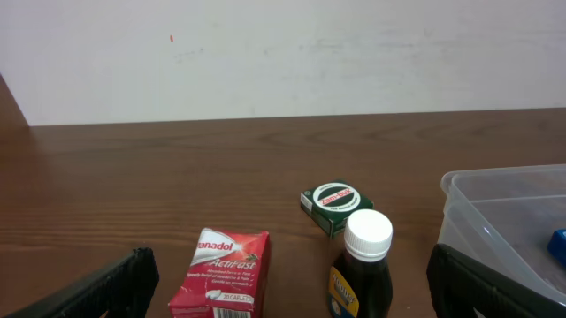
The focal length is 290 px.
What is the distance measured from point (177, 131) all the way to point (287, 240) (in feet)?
1.245

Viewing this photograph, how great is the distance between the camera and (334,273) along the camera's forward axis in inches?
8.71

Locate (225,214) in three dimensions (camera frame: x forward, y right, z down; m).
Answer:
(0.369, -0.077, 0.070)

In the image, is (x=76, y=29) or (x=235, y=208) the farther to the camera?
(x=76, y=29)

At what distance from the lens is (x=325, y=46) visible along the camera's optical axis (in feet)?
1.814

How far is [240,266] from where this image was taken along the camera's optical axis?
9.96 inches

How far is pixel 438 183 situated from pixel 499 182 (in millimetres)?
139

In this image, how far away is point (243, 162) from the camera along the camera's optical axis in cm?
47.4

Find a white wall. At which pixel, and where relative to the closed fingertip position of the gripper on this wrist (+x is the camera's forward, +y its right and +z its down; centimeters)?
(283,53), offset (46.7, -0.3, -24.2)

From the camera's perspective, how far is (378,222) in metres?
0.189

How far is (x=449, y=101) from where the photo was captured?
59.9cm

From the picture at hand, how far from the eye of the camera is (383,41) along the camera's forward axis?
54.5 centimetres

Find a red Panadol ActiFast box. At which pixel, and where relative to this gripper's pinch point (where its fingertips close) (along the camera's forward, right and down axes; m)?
(225,274), offset (0.150, -0.051, 0.065)

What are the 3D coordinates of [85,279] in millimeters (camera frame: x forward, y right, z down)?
(70, -49, 29)

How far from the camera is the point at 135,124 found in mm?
634

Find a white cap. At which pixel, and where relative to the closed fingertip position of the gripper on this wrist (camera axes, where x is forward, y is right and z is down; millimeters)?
(368, 233), offset (86, 53, 13)

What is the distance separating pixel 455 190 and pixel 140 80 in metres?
0.607

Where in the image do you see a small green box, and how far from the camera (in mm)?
[334,206], 334 mm

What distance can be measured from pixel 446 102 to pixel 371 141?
0.719 ft

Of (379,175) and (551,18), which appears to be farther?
(551,18)
